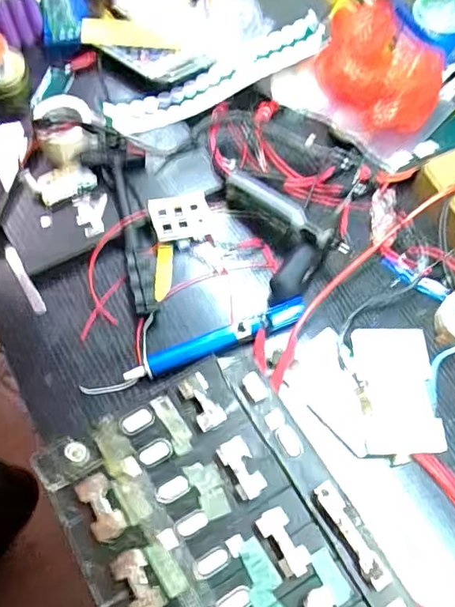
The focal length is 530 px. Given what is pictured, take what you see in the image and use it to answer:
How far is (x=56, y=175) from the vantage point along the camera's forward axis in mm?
583

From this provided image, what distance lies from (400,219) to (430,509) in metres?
0.295

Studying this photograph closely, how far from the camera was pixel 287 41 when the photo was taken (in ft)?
2.196

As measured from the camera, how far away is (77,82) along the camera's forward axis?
66.2cm

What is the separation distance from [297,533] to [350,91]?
1.605 feet

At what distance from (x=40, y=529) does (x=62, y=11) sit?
94.2 centimetres

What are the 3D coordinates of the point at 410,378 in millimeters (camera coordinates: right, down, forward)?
(176, 72, 503)

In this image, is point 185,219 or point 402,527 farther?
point 185,219

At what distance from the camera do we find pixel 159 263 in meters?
0.569

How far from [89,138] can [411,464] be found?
1.513 feet

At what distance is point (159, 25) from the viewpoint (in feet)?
2.370

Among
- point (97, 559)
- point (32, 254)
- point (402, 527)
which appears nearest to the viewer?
point (97, 559)

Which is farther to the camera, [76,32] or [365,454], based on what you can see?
[76,32]

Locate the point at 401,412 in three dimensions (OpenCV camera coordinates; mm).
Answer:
(162, 101, 488)

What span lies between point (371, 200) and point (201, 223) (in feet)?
0.652

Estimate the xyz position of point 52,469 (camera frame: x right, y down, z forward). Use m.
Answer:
(-0.122, 0.115, 0.373)

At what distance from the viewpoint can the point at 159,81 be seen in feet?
2.123

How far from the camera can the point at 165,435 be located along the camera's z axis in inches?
15.40

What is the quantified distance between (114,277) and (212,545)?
0.309 metres

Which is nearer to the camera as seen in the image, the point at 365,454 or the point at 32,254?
the point at 365,454

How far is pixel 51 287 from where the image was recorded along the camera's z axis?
55.7 cm

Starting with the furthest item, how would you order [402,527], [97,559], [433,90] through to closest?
[433,90] → [402,527] → [97,559]

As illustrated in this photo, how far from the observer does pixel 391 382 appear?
0.502m
